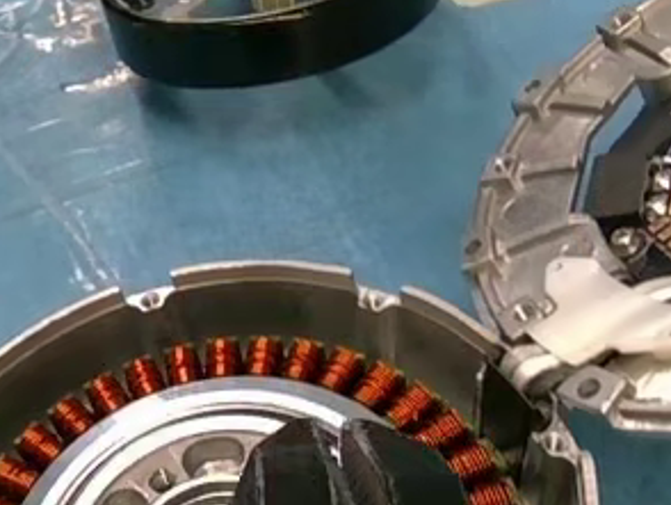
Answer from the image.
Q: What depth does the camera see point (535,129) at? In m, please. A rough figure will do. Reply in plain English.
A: Roughly 0.16 m.
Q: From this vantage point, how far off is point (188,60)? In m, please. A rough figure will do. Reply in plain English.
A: Around 0.22 m.
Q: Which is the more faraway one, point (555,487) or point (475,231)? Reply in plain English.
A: Point (475,231) is deeper.
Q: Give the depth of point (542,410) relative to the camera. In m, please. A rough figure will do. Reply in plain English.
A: I'd say 0.12 m.
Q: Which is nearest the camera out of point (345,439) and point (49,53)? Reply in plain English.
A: Point (345,439) is nearer.
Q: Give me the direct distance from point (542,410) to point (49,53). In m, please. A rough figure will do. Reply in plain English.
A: I'd say 0.19 m.
